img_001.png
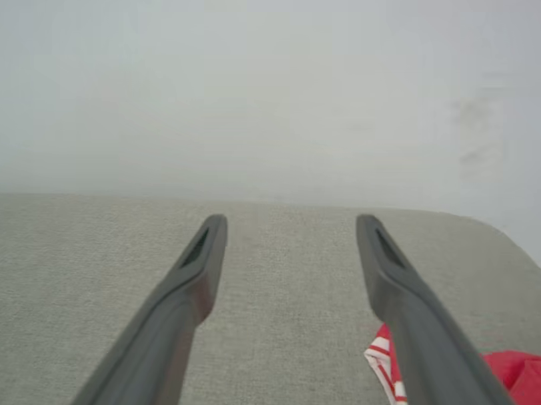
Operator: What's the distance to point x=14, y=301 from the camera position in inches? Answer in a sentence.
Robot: The depth is 11.9 inches.
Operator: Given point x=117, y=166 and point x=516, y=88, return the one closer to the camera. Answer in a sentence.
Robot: Point x=516, y=88 sits closer.
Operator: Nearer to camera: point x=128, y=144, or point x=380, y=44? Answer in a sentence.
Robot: Pretty sure it's point x=380, y=44.
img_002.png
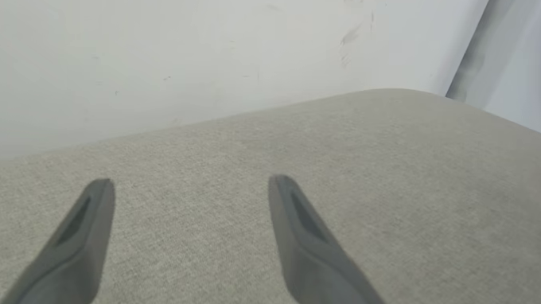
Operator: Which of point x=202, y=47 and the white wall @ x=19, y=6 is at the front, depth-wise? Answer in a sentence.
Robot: The nearer one is the white wall @ x=19, y=6.
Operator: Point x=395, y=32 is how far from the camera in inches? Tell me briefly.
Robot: Roughly 32.9 inches from the viewpoint.
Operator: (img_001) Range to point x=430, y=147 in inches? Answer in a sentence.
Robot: It's roughly 23.0 inches from the lens.
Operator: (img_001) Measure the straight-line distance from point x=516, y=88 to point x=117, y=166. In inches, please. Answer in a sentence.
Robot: That's roughly 29.1 inches.
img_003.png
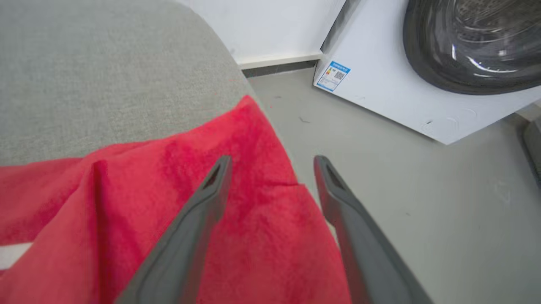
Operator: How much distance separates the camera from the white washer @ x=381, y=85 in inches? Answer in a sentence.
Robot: Its depth is about 29.5 inches.
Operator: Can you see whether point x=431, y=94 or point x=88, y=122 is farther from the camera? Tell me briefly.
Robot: Point x=431, y=94.
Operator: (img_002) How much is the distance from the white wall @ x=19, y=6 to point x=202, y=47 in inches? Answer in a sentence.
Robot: It's about 9.2 inches.
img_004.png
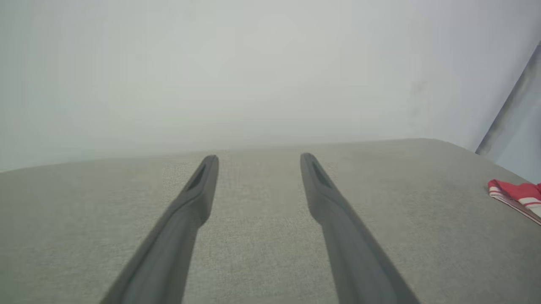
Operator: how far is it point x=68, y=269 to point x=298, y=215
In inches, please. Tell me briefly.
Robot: 10.1 inches
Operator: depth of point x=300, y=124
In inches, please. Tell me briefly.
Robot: 26.0 inches or so.
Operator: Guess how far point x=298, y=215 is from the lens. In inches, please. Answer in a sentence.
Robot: It's about 11.0 inches away.
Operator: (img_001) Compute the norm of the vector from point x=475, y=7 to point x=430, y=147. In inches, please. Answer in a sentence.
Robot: My estimate is 8.9 inches.
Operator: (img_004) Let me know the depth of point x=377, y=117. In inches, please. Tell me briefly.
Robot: Roughly 28.6 inches from the viewpoint.
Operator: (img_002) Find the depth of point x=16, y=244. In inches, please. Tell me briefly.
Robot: About 6.9 inches.
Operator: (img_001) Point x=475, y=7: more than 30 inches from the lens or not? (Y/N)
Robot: N
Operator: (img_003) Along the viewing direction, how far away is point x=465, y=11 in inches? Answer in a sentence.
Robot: It's roughly 18.6 inches from the lens.
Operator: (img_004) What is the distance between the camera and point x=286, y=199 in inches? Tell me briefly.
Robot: 12.0 inches from the camera.
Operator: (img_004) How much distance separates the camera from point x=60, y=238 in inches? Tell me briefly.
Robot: Somewhere near 8.9 inches.
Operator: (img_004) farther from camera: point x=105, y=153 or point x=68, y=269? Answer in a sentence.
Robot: Point x=105, y=153 sits farther back.
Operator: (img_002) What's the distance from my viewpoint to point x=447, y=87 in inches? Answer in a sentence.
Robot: I'd say 43.8 inches.
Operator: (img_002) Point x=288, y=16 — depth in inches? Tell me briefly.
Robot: About 24.2 inches.
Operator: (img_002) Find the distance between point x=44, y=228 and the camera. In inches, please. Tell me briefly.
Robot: Roughly 7.4 inches from the viewpoint.
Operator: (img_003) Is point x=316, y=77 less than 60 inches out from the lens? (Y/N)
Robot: Y
